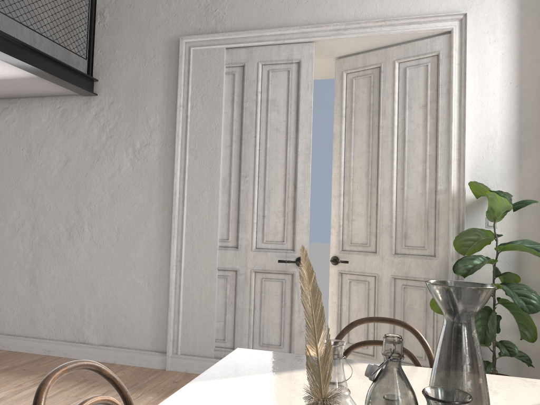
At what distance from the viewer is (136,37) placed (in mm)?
4332

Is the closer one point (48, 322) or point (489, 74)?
point (489, 74)

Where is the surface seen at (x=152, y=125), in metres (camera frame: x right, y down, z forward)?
(-1.07, -0.73, 4.24)

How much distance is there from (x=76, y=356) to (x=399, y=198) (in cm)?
321

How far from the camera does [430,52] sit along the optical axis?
145 inches

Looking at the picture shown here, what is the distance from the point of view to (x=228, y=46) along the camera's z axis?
4072 mm

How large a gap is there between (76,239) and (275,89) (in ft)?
7.56

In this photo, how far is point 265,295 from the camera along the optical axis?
3.91 m

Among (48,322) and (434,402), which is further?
(48,322)

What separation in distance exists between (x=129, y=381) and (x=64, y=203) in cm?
179

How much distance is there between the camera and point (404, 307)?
3733mm

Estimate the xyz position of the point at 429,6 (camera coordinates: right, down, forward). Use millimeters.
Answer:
(1244, -1559, 3646)

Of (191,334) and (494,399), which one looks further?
(191,334)

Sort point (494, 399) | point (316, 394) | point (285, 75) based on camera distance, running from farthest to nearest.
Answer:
1. point (285, 75)
2. point (494, 399)
3. point (316, 394)

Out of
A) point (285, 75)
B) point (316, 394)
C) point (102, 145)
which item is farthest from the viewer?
point (102, 145)

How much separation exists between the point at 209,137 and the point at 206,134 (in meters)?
0.04

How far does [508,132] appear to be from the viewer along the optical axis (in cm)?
345

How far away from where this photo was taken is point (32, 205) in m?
4.54

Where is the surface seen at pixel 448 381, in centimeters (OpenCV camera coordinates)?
(30, 29, 79)

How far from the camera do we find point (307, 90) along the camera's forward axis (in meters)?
3.89

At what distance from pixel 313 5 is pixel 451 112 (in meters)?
1.44

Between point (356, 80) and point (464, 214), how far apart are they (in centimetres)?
151

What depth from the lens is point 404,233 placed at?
376cm
